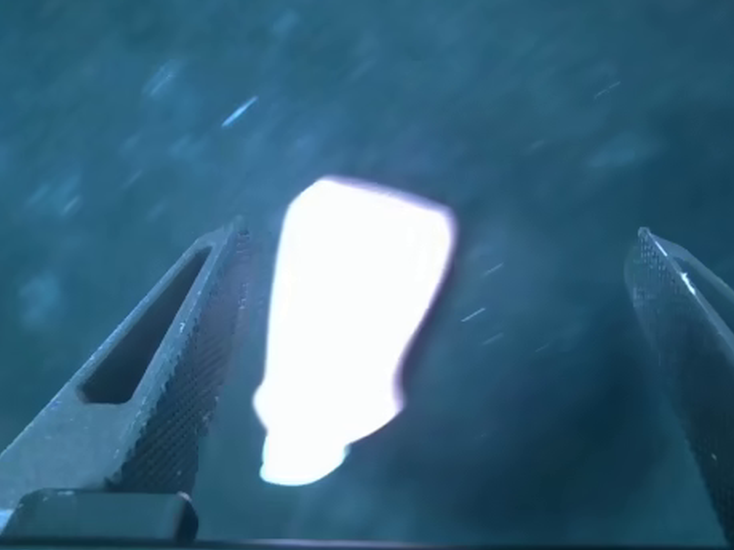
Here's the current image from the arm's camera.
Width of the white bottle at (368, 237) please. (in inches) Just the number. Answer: 2.0
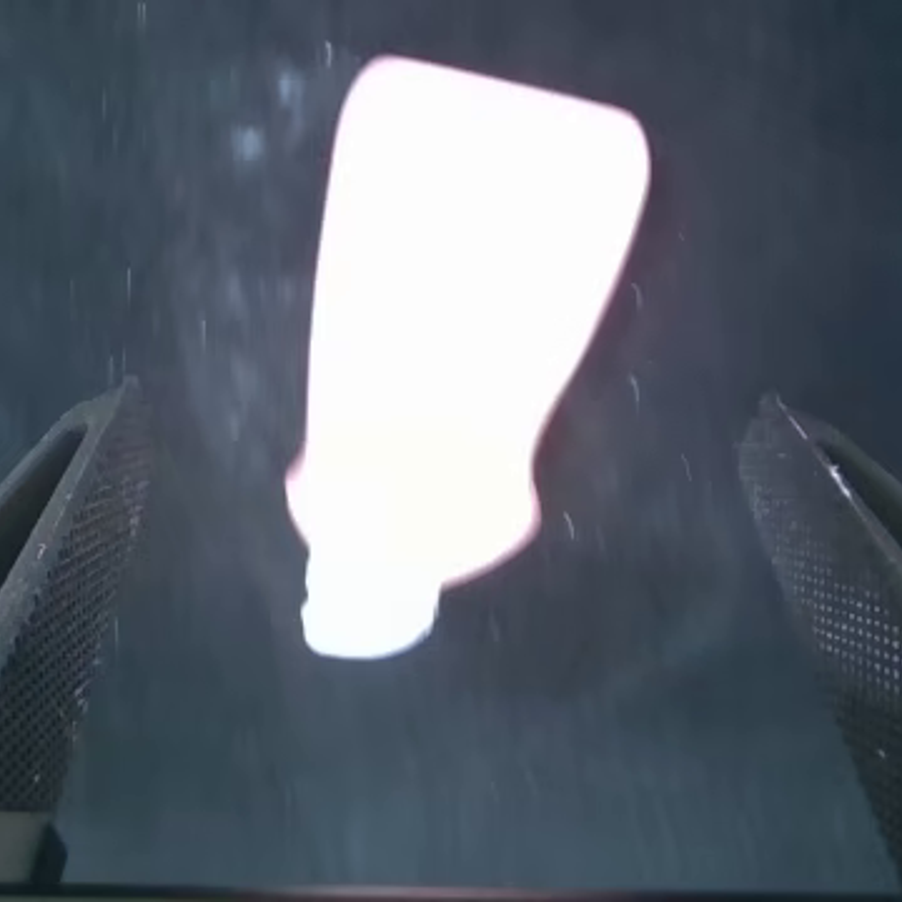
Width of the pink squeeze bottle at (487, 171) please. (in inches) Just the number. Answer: 1.8
